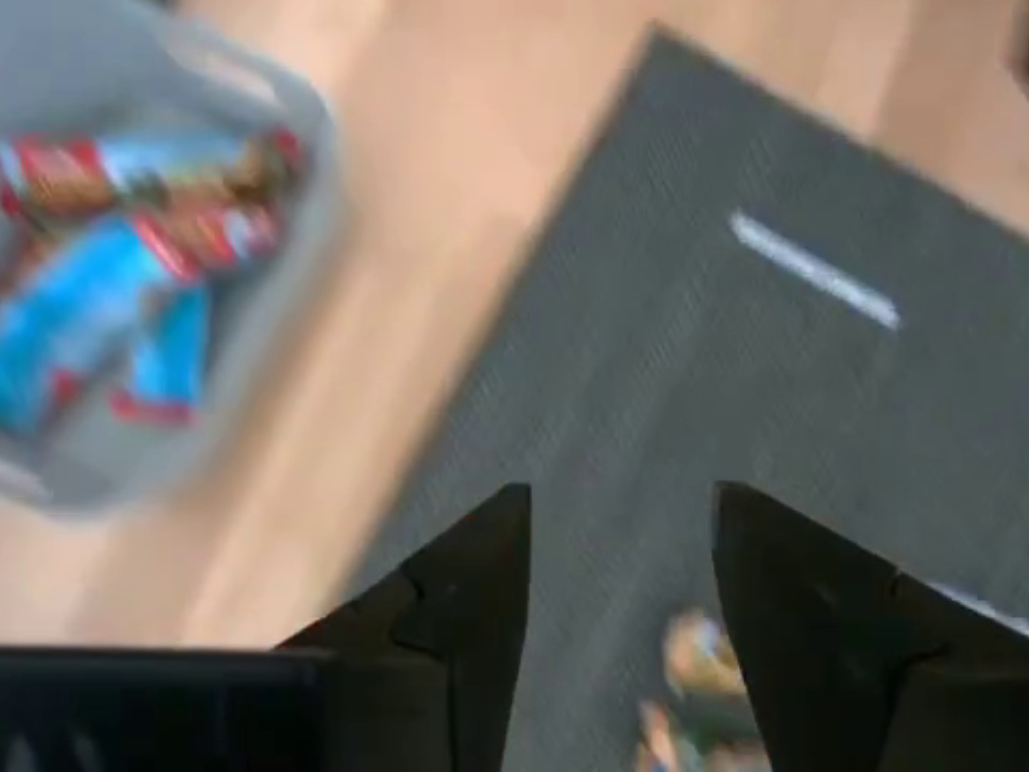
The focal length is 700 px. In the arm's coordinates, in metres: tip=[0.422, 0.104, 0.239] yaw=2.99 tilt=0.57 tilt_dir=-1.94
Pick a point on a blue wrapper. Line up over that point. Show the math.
Blue wrapper: pixel (157, 397)
Going straight down, the gripper lands at: (491, 532)
Error right in the picture ≈ -0.151 m
Error up in the picture ≈ 0.057 m
Picture right, in the arm's axes = (cos(yaw), sin(yaw)) = (cos(2.99), sin(2.99)) = (-0.989, 0.151)
Picture up, in the arm's axes = (-sin(yaw), cos(yaw)) = (-0.151, -0.989)
Move = error right × picture right + error up × picture up = -0.151 × (-0.989, 0.151) + 0.057 × (-0.151, -0.989) = (0.141, -0.079) m
New position = tip + move = (0.422, 0.104) + (0.141, -0.079) = (0.563, 0.025) m
Distance to move = √(0.141² + (-0.079)²) = 0.162 m
Lined up before the move (within 0.02 m)? 0.162 ≥ 0.02, so no
